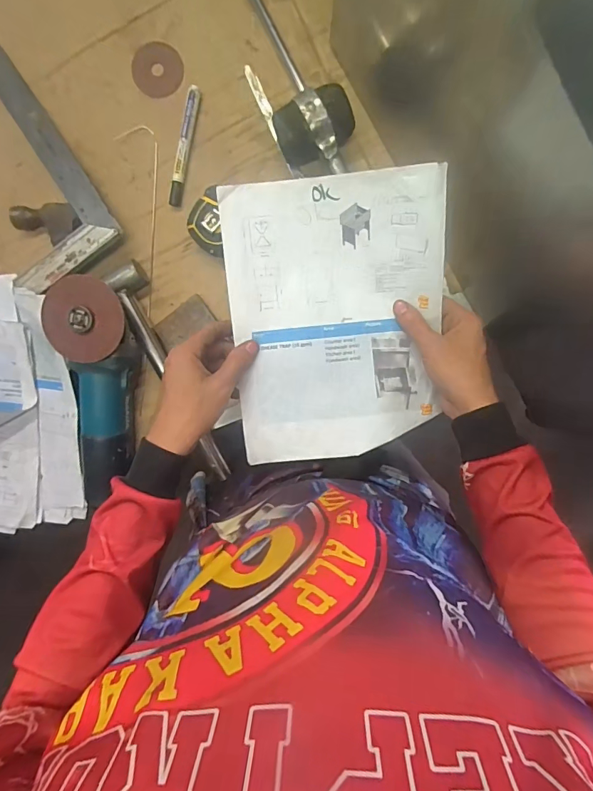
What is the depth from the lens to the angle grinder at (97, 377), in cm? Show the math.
Opposite edges: (73, 274), (123, 475)
Actual size across the view ≈ 26.1 cm
Size in the image = √((123 − 73)² + (475 − 274)²) = 207 px
Focal length ≈ 420 px
Distance = focal length × actual size ÷ size in the image = 420 × 26.1 ÷ 207 = 53.0 cm
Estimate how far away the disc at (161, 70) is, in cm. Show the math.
Opposite edges: (157, 41), (157, 99)
Actual size across the view ≈ 7.3 cm
Size in the image = 99 − 41 = 58 px
Distance = focal length × actual size ÷ size in the image = 420 × 7.3 ÷ 58 = 52.9 cm
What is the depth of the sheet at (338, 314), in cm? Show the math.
Opposite edges: (330, 176), (330, 458)
Actual size across the view ≈ 27.9 cm
Size in the image = 458 − 176 = 282 px
Distance = focal length × actual size ÷ size in the image = 420 × 27.9 ÷ 282 = 41.6 cm
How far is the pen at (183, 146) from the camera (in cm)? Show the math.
Opposite edges: (196, 86), (173, 207)
Actual size across the view ≈ 15.5 cm
Size in the image = √((196 − 173)² + (207 − 86)²) = 123 px
Distance = focal length × actual size ÷ size in the image = 420 × 15.5 ÷ 123 = 52.9 cm
